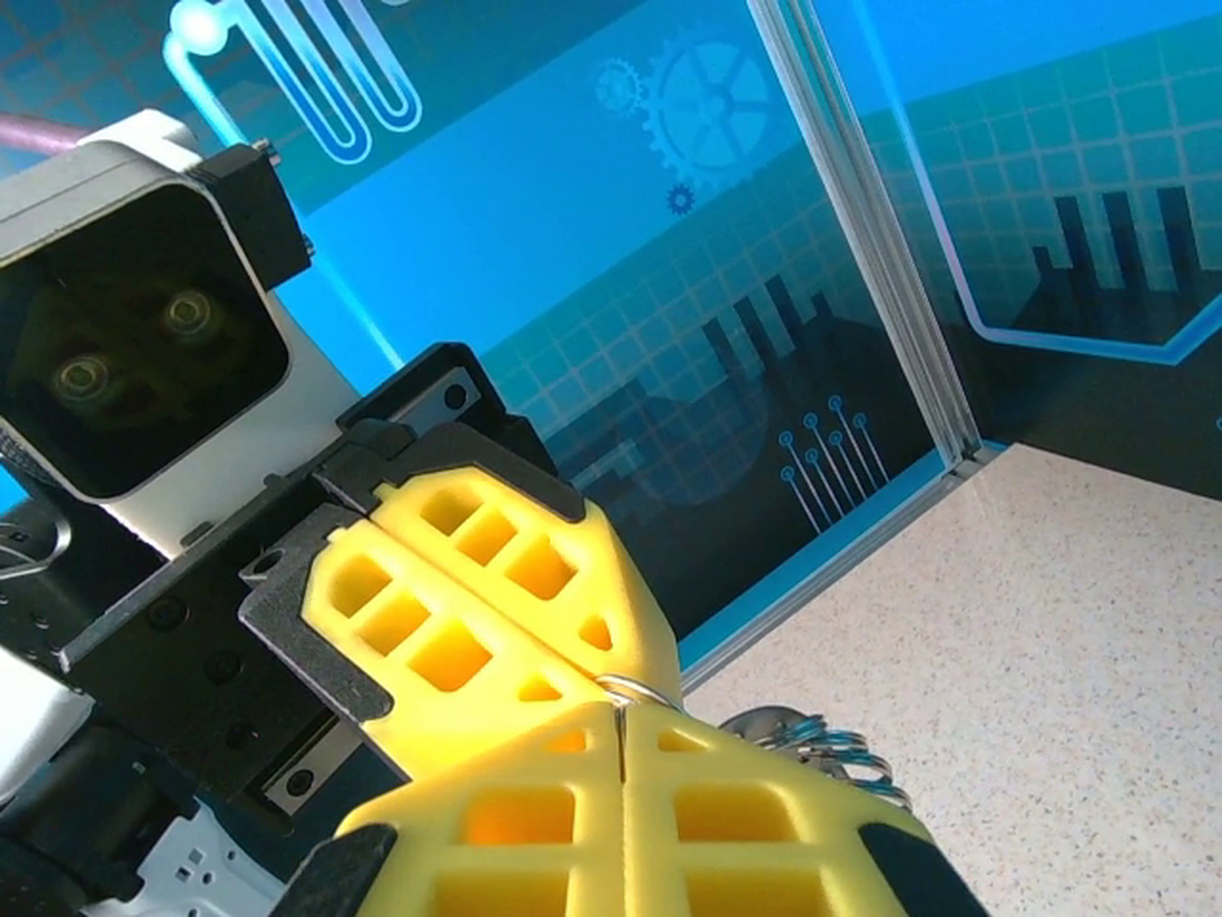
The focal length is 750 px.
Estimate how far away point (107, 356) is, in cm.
11.3
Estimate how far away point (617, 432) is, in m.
0.81
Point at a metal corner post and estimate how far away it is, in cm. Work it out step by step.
Pixel: (808, 75)
Edge pixels: (846, 235), (894, 216)
Apparent size = √((894 - 846)² + (235 - 216)²) = 52 px
Real size ≈ 5.2 cm
Distance from the camera = focal length × real size / apparent size = 750 × 5.2 / 52 = 75.0 cm
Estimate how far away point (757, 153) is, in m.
0.77
